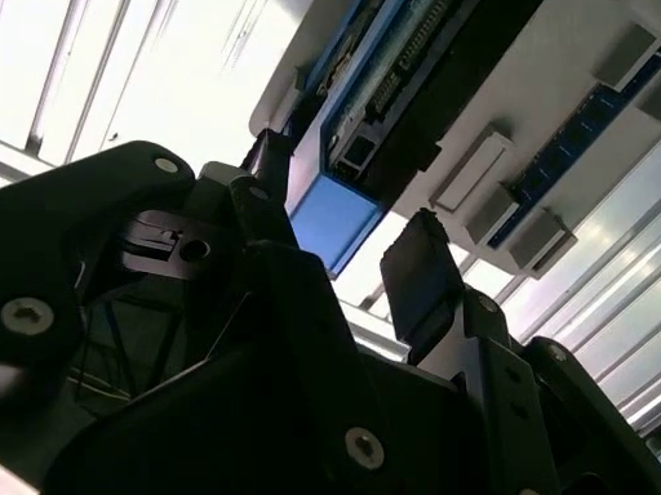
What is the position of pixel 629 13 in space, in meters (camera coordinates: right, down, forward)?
(0.083, -0.065, 0.141)

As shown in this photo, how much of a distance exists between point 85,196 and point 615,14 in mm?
281

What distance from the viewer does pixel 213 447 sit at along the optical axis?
64 mm

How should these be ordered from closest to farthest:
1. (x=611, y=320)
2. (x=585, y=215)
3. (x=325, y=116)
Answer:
(x=325, y=116) → (x=585, y=215) → (x=611, y=320)

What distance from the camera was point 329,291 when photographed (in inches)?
3.49

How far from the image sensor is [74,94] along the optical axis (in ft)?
0.932

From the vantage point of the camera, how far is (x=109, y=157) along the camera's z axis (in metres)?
0.095

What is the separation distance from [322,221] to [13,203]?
0.085 m

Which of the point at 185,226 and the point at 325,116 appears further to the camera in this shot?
the point at 325,116

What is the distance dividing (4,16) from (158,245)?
0.248 meters

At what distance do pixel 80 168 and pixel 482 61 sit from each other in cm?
9.7

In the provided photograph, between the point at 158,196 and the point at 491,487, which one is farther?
the point at 158,196

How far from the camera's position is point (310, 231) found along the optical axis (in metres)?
0.148

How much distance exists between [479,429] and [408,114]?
84mm

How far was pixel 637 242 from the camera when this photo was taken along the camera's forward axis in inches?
13.67

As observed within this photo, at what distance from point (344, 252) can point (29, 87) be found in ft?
0.776

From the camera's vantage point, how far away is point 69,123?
0.293 metres

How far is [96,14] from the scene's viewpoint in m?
0.262

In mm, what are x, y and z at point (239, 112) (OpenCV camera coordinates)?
(-53, -78, 292)

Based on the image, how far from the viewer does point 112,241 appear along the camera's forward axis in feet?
0.311

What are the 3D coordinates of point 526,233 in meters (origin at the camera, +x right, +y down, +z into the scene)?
(0.123, -0.009, 0.328)

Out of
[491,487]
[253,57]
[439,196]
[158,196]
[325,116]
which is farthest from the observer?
[439,196]

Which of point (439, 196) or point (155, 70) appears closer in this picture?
point (155, 70)
